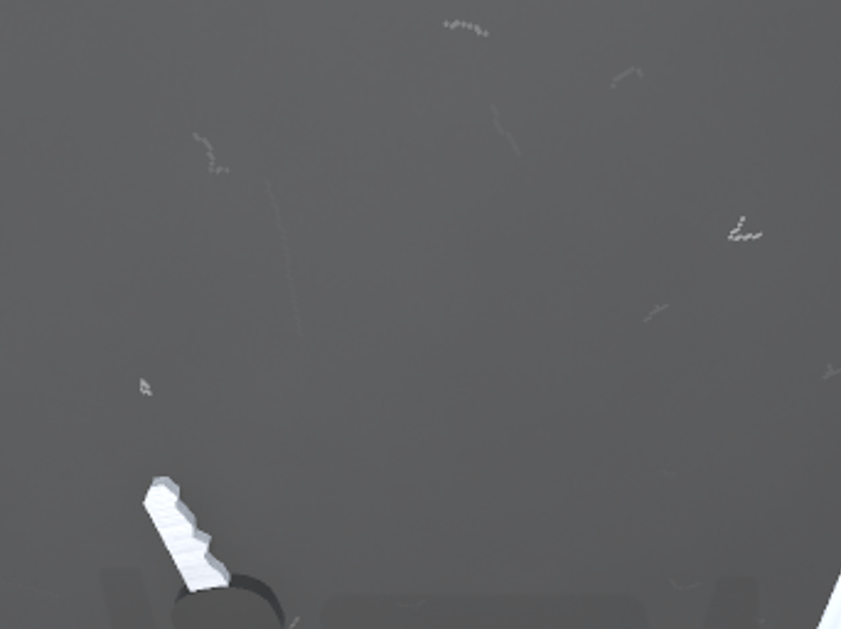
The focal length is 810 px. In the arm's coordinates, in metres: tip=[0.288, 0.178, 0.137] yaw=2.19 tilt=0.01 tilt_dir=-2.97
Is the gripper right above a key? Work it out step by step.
Key: at (210, 593)
Where the gripper would land: (398, 390)
Offset right in the image ≈ -0.034 m
Offset up in the image ≈ -0.043 m
Image right, in the arm's axes = (cos(yaw), sin(yaw)) = (cos(2.19), sin(2.19)) = (-0.580, 0.814)
Image up, in the arm's axes = (-sin(yaw), cos(yaw)) = (-0.814, -0.580)
Move = offset right * image right + offset up * image up = -0.034 * (-0.580, 0.814) + (-0.043) * (-0.814, -0.580) = (0.055, -0.003) m
Target = tip + move = (0.288, 0.178) + (0.055, -0.003) = (0.343, 0.175) m
Length of the move = sqrt(0.055^2 + (-0.003)^2) = 0.055 m
Lined up (within 0.02 m)? 0.055 >= 0.02, so no
